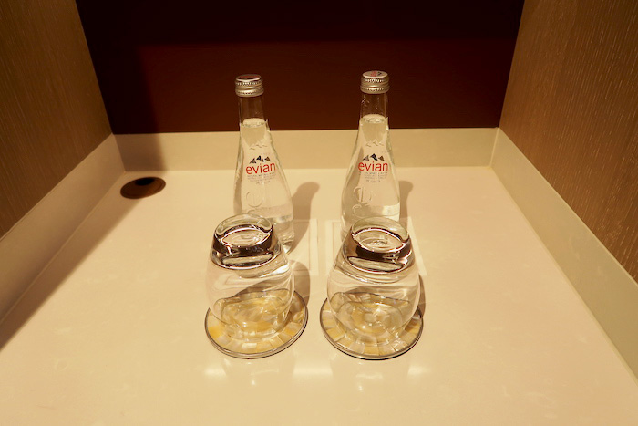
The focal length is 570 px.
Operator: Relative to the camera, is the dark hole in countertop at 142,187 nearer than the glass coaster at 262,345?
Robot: nope
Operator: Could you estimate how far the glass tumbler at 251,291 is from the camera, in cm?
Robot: 55.2 cm
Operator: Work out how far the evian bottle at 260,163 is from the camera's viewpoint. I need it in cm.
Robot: 61.1 cm
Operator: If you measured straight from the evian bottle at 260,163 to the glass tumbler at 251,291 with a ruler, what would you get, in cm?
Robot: 14.2 cm
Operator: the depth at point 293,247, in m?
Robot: 0.660 m
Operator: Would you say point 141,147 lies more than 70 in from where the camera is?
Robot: nope
